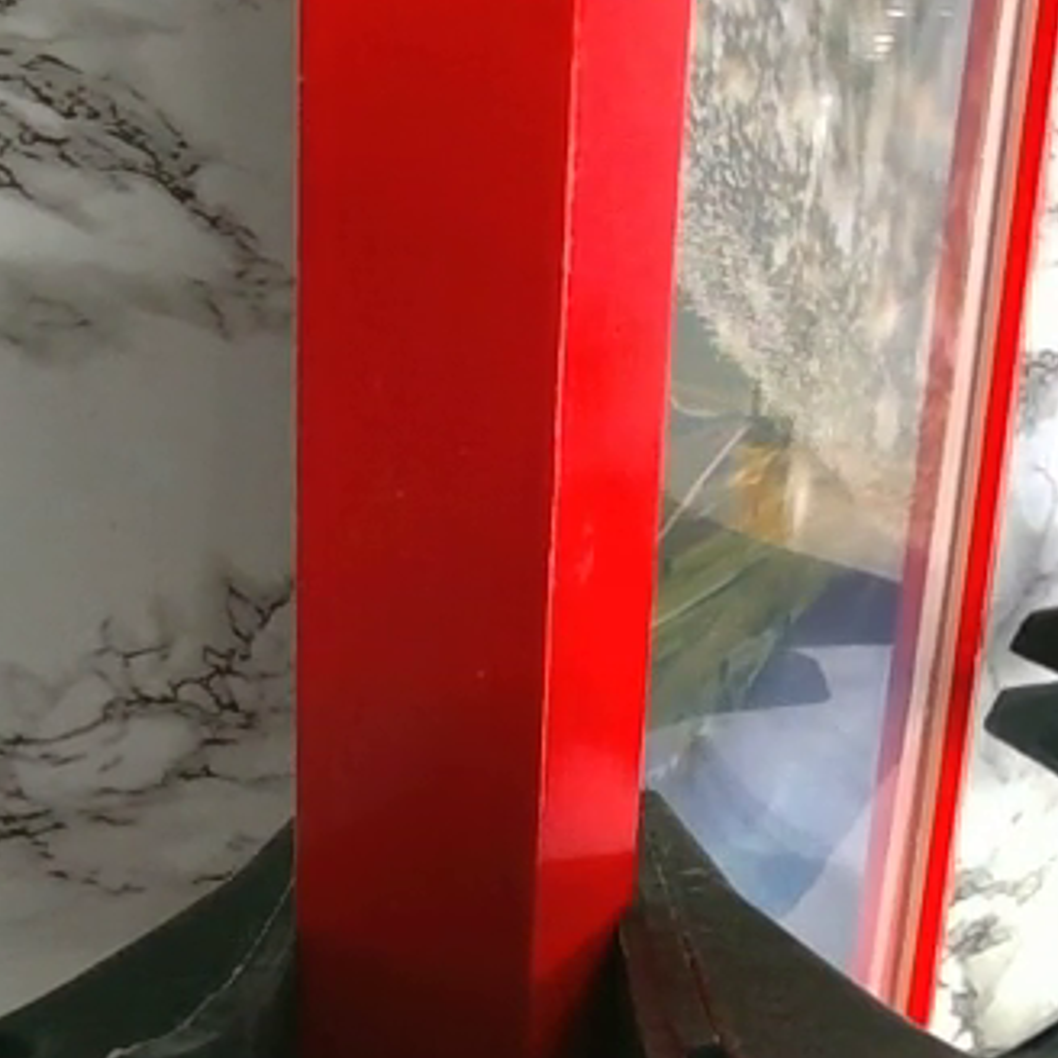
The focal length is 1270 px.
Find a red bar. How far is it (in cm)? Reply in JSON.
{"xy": [488, 20], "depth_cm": 7.8}
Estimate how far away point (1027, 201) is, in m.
0.375
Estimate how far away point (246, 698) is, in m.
0.244
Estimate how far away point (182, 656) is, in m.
0.233
